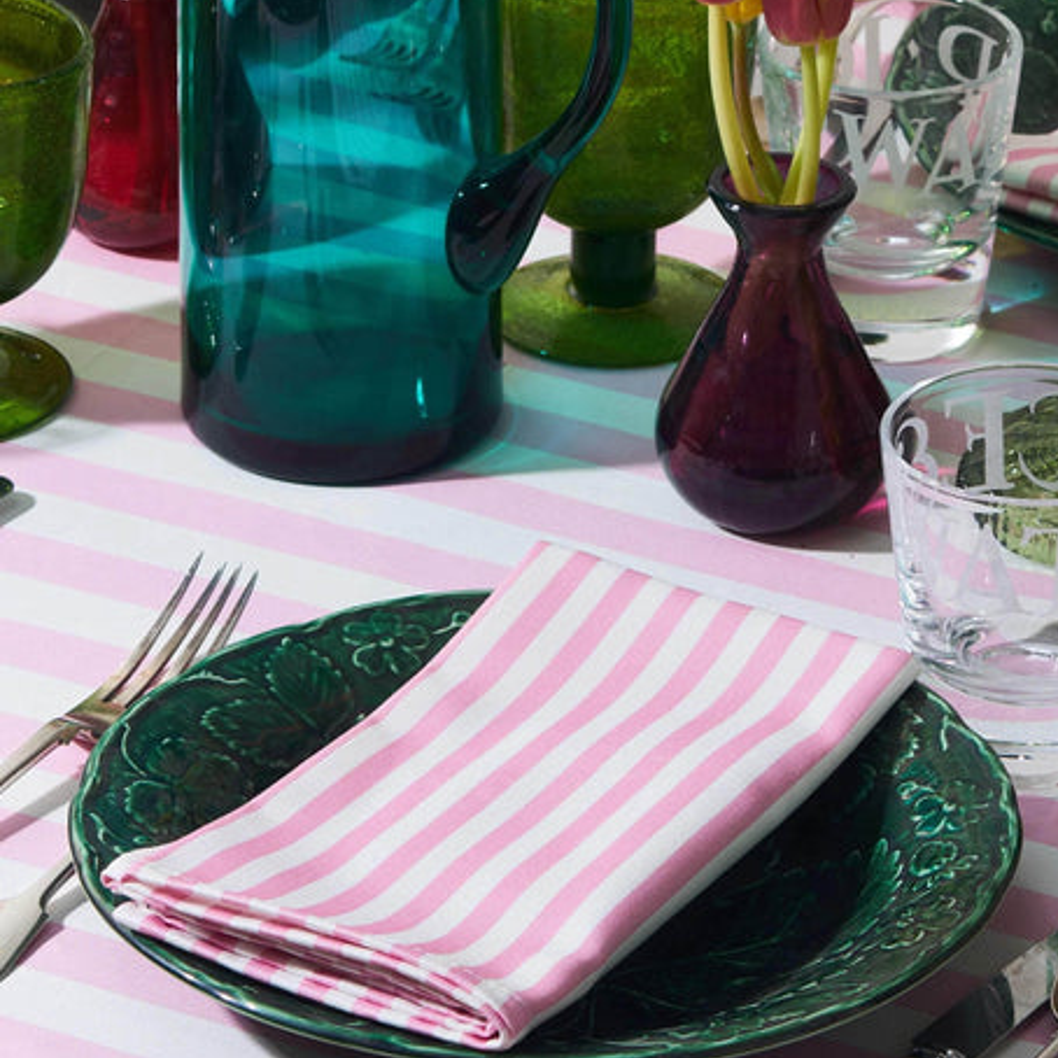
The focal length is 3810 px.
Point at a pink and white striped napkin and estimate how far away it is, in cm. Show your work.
Location: (518, 805)
Opposite edges: (175, 944), (896, 651)
Apparent size = √((896 - 175)² + (944 - 651)²) = 778 px
True size ≈ 18.6 cm
Distance = focal length · true size / apparent size = 3810 · 18.6 / 778 = 91.1 cm
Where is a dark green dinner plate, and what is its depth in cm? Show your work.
Location: (702, 963)
Opposite edges: (87, 767), (982, 921)
Apparent size = √((982 - 87)² + (921 - 767)²) = 908 px
True size ≈ 21.8 cm
Distance = focal length · true size / apparent size = 3810 · 21.8 / 908 = 91.5 cm
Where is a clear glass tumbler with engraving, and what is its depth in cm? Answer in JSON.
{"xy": [1035, 553], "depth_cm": 94.2}
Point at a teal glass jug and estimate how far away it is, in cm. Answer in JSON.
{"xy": [357, 40], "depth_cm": 103.0}
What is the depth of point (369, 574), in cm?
105.3
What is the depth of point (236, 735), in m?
0.944
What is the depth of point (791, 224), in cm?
103.9
